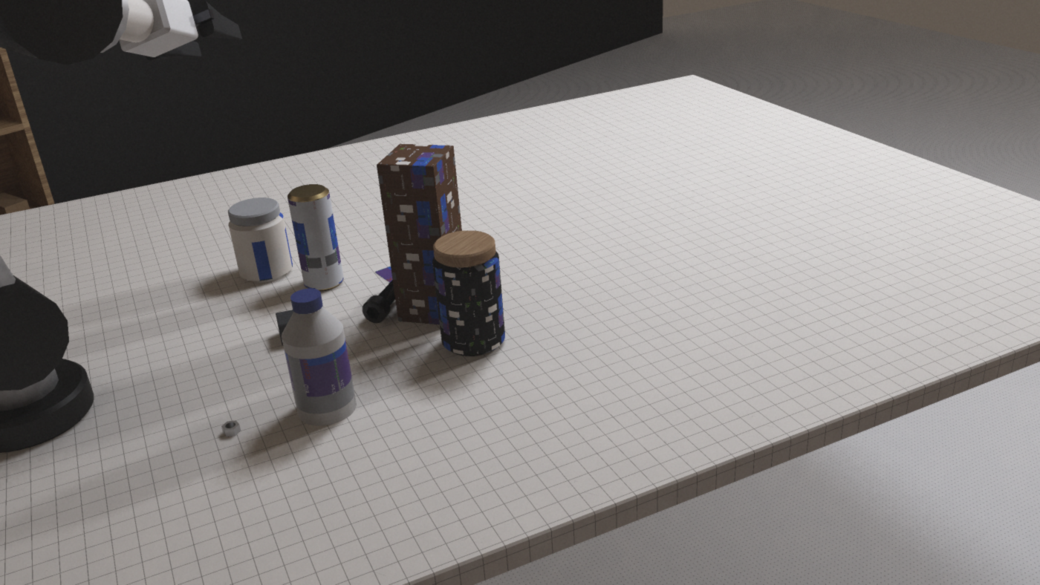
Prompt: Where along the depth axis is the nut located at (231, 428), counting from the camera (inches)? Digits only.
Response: 38.0

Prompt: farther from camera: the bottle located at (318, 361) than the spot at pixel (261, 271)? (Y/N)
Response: N

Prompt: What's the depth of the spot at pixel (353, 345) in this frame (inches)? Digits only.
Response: 43.9

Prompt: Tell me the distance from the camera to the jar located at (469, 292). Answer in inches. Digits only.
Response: 40.6

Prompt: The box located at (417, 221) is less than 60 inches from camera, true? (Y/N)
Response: Y

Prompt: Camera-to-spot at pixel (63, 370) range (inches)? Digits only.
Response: 40.8

